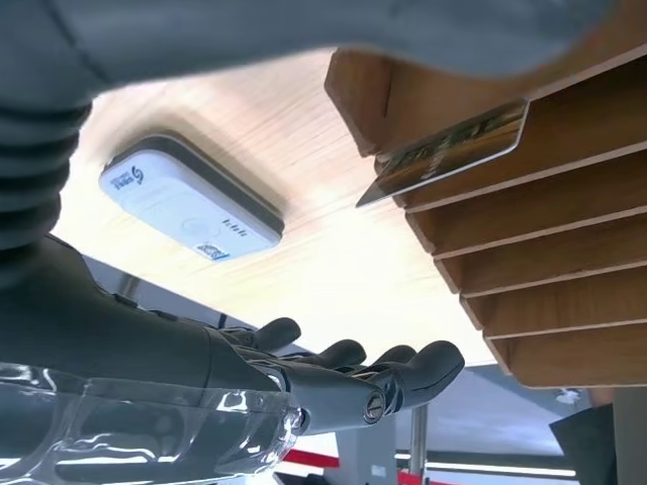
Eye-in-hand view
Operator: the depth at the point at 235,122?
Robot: 292 mm
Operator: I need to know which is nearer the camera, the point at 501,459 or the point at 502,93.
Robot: the point at 502,93
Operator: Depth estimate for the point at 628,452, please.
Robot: 246 mm
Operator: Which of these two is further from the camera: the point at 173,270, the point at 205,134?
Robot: the point at 173,270
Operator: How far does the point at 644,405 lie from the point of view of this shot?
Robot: 256 mm
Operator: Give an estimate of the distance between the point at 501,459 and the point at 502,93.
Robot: 6892 mm
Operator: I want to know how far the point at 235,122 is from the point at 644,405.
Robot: 318 mm
